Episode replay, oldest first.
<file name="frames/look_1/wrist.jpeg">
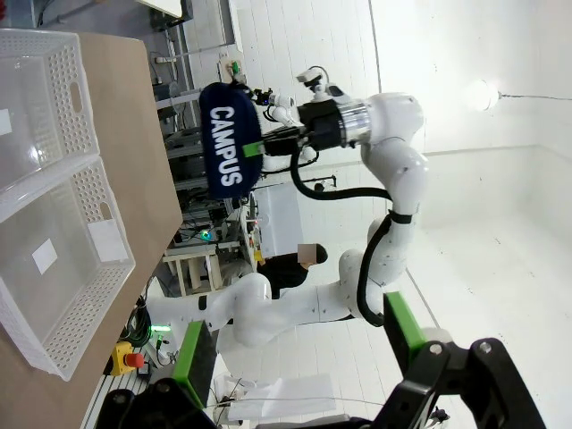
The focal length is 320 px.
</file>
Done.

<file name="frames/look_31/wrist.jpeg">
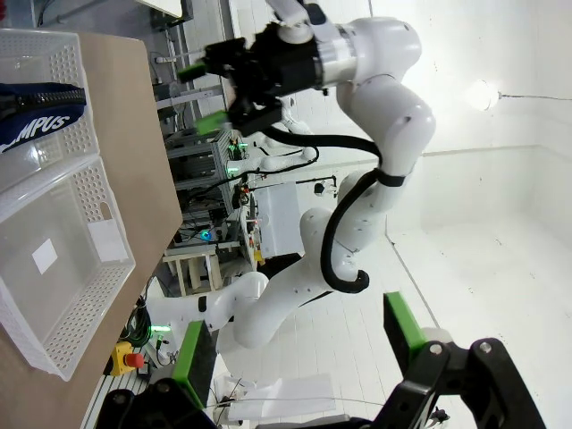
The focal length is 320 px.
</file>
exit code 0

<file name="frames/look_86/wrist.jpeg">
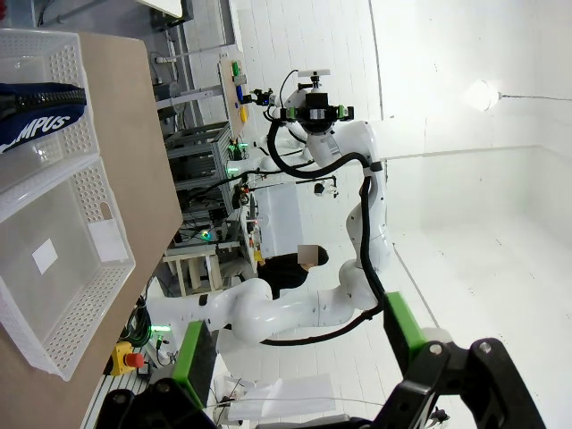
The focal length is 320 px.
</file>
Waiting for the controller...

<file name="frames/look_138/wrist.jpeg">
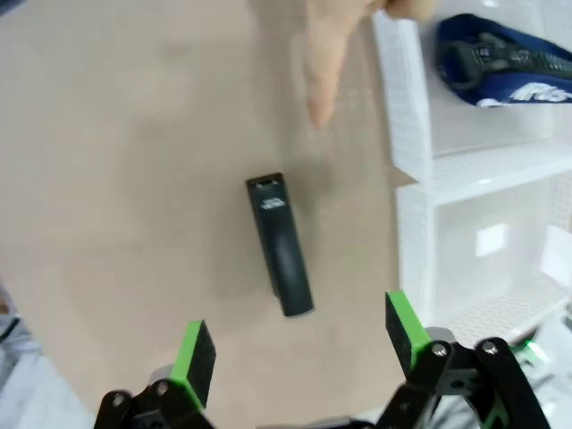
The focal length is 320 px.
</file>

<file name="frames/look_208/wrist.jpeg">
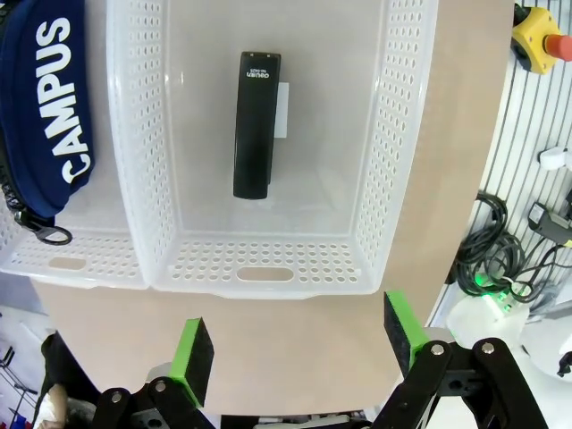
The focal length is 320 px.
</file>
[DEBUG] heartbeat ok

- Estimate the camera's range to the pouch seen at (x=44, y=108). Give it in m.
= 0.20
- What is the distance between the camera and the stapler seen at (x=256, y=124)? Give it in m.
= 0.24
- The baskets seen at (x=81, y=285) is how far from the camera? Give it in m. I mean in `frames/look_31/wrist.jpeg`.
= 0.47
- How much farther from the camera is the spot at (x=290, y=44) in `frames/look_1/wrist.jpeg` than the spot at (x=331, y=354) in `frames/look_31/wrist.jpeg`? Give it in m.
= 0.53
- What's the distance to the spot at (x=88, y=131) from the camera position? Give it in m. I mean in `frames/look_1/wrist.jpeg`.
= 0.45
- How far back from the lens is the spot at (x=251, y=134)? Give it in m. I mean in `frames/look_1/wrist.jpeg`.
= 0.55
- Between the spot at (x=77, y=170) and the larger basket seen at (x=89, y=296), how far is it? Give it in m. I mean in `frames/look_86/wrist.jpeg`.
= 0.21
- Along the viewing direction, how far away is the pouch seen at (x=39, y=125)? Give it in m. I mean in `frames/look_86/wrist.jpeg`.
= 0.34
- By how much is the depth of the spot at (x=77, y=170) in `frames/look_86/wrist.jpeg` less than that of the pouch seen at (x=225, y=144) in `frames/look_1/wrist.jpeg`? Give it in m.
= 0.15
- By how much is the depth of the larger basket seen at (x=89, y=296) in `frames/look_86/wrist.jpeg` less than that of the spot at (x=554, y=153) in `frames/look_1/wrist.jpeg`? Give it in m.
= 3.00
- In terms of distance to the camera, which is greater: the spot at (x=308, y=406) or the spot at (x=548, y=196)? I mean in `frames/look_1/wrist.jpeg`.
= spot at (x=548, y=196)
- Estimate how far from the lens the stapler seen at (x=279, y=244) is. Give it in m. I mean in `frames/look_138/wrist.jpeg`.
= 0.25
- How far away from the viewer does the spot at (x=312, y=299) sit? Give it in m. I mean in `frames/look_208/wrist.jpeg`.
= 0.40
